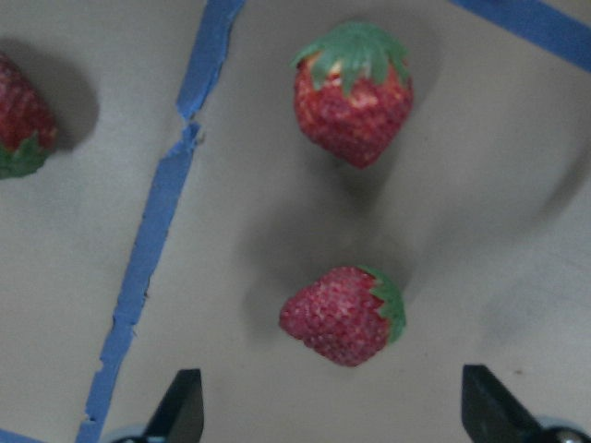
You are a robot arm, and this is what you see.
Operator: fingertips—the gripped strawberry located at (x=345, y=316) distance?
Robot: 0.045 meters.
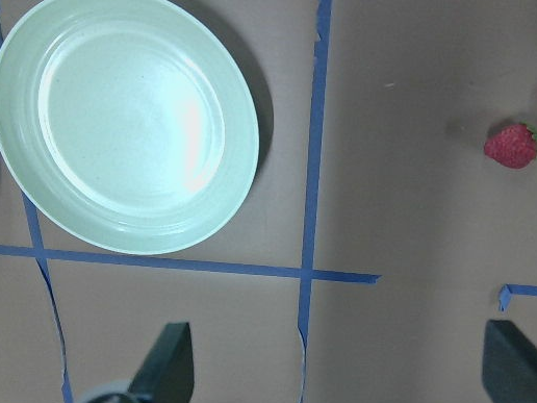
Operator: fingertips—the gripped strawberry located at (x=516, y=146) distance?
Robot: 0.235 meters.
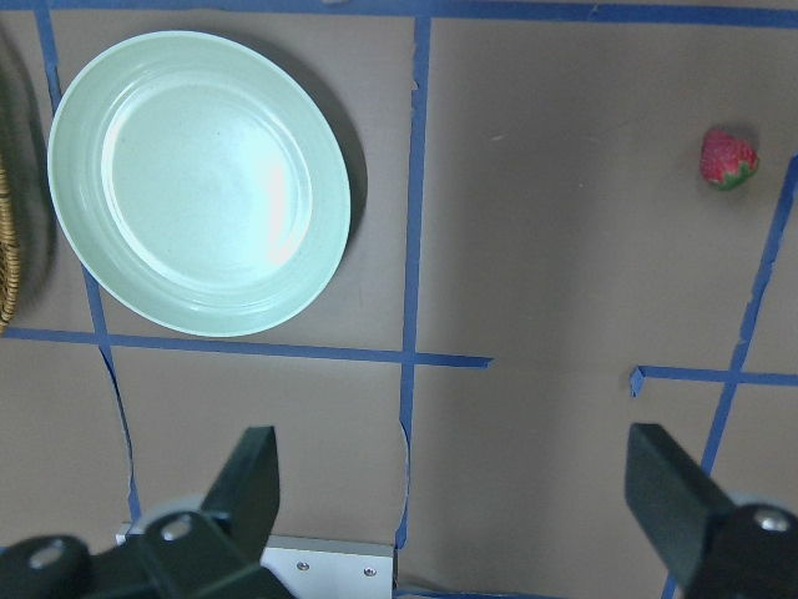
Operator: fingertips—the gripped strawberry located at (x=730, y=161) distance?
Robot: 0.276 meters.
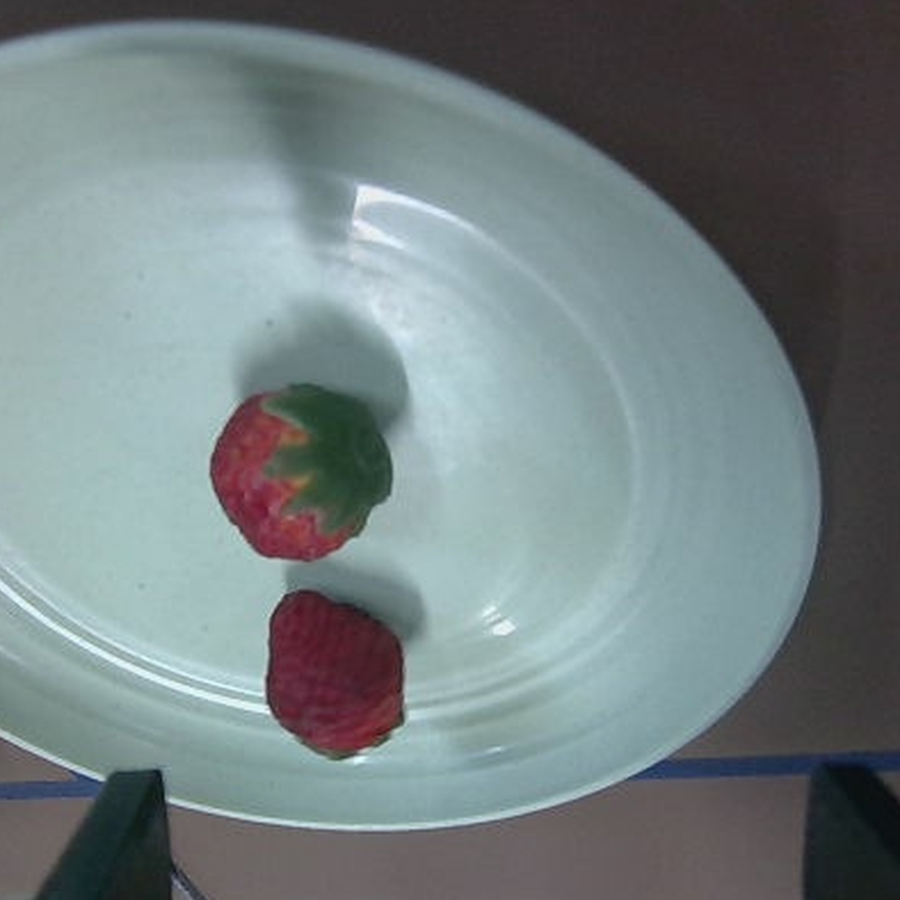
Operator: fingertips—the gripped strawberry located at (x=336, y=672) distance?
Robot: 0.075 meters.
